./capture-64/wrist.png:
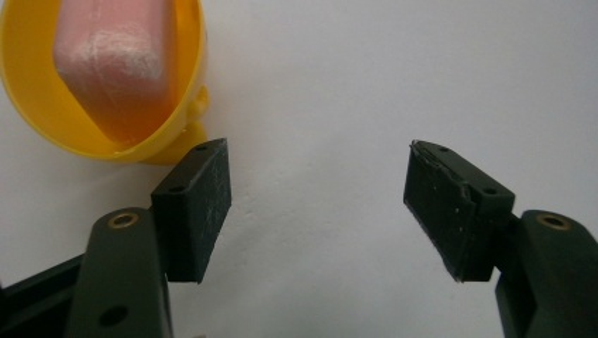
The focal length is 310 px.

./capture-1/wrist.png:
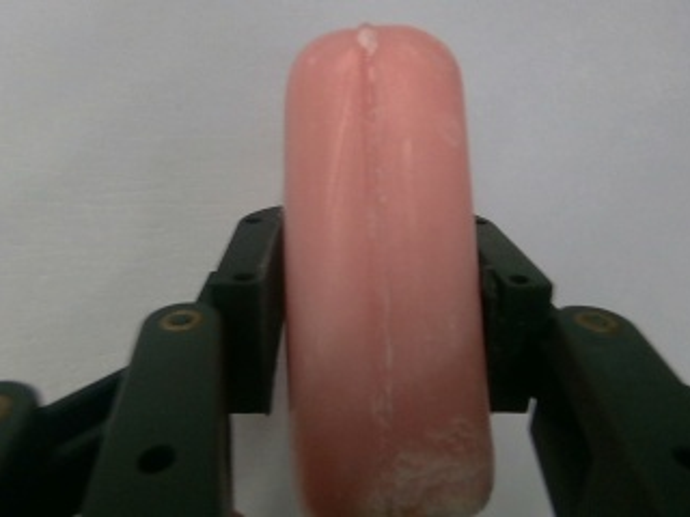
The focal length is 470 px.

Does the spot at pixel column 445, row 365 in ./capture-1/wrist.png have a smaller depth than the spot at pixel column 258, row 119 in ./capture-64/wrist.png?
yes
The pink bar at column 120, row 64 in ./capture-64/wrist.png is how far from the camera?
about 8.9 centimetres
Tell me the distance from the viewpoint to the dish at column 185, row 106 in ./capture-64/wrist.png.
about 10.7 centimetres
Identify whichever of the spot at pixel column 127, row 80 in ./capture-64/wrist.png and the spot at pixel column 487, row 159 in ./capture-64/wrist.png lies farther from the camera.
the spot at pixel column 487, row 159 in ./capture-64/wrist.png
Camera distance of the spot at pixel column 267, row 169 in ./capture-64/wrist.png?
about 16.0 centimetres
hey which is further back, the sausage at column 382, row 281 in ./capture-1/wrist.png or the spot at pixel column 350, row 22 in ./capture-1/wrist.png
the spot at pixel column 350, row 22 in ./capture-1/wrist.png
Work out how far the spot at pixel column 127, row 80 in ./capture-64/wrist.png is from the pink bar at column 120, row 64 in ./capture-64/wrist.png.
about 0.5 centimetres
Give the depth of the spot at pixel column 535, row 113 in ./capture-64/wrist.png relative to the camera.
about 20.6 centimetres
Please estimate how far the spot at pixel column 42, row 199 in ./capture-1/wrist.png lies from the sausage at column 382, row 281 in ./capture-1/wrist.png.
about 9.6 centimetres
